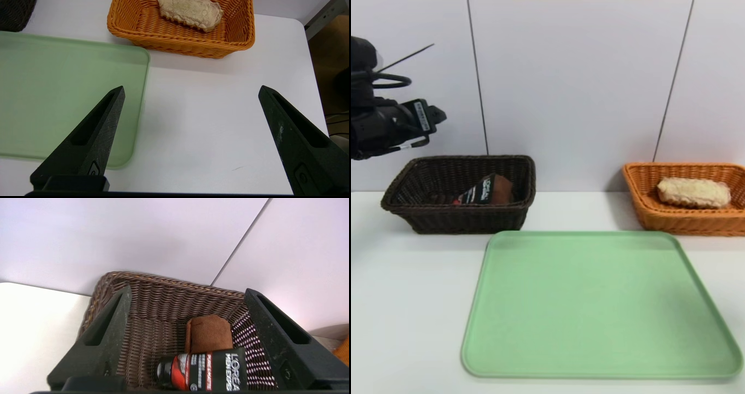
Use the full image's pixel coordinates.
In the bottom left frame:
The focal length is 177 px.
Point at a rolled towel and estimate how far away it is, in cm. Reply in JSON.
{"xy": [209, 333], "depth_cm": 29.3}
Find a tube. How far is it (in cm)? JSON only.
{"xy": [203, 372], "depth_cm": 24.4}
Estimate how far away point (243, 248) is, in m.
0.24
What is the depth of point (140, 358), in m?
0.31
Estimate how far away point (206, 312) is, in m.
0.34
